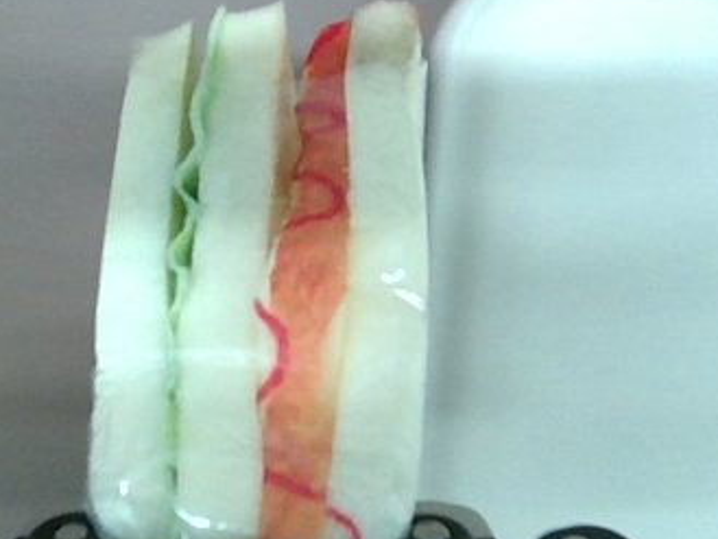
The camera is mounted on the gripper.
### Check the photo: how much farther is point x=712, y=459 than the sandwich at x=262, y=400 in cm?
Just about 17.7 cm.

### Tell me which of point x=247, y=518 and point x=647, y=387 is more distant from the lens.
Point x=647, y=387 is further away.

### the camera and point x=579, y=433 more than 22 cm apart?
yes

